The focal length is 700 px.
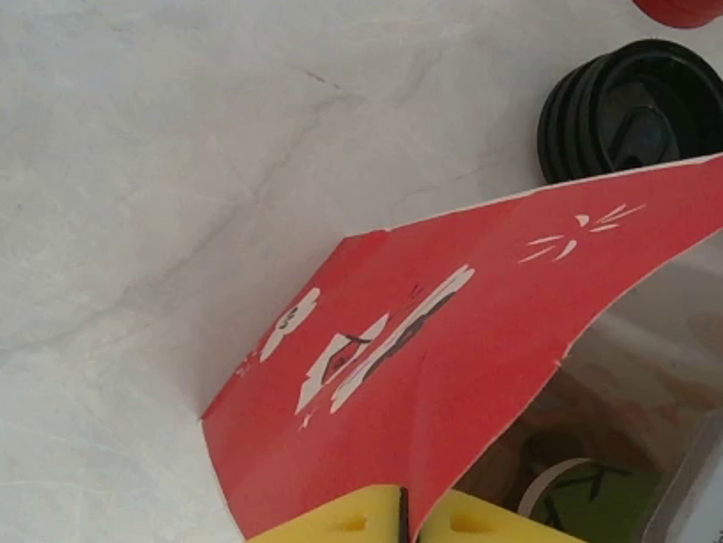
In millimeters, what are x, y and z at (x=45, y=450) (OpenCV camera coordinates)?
(-133, 75, 299)

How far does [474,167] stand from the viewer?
361 mm

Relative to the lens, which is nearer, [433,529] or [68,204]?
[433,529]

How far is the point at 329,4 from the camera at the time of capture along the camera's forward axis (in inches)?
13.54

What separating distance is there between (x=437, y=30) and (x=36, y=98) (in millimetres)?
195

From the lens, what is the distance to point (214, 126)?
1.068ft

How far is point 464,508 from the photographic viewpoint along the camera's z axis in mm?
81

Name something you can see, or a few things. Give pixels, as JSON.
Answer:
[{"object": "red bag", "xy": [449, 315]}]

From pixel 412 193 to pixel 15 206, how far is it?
7.08 inches

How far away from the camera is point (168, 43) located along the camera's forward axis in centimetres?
32.2

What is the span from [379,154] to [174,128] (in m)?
0.098

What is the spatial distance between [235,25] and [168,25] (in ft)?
0.100

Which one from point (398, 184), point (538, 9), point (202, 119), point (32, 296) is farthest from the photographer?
point (538, 9)

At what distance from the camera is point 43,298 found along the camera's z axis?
0.991 feet

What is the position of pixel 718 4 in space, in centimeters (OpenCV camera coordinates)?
(19.6, -14.7, 36.5)

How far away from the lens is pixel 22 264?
0.301 meters

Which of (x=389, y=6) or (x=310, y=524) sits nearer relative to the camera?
(x=310, y=524)

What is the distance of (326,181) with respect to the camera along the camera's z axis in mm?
339
